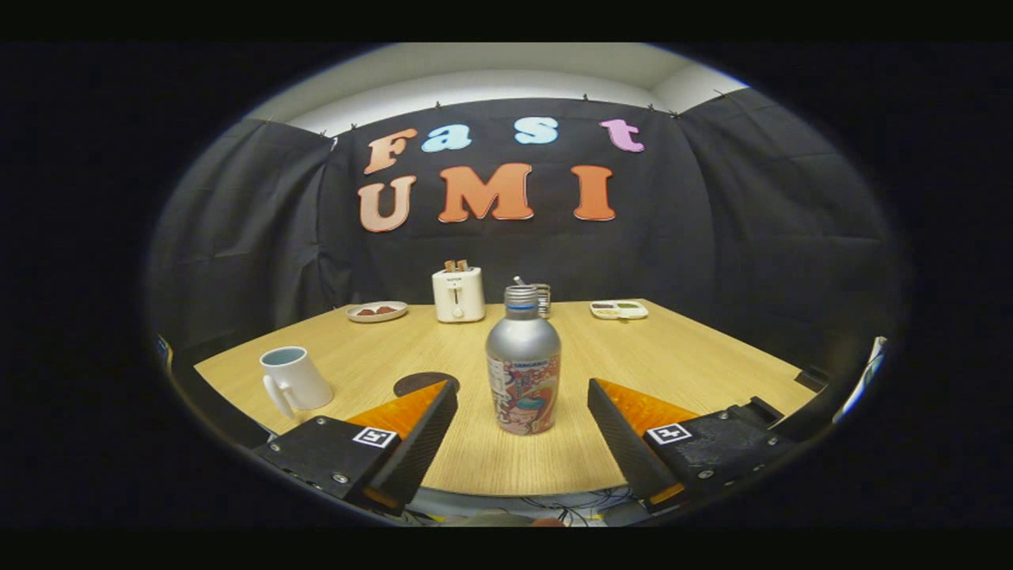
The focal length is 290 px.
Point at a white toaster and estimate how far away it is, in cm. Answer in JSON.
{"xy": [457, 293], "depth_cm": 60.8}
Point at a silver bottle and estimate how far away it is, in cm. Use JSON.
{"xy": [522, 366], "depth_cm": 17.3}
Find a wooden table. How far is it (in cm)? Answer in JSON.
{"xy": [672, 357], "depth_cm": 34.8}
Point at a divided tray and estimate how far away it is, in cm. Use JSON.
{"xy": [620, 309], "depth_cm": 65.4}
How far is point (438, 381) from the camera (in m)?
0.309
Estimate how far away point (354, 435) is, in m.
0.063
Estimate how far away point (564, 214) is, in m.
0.904
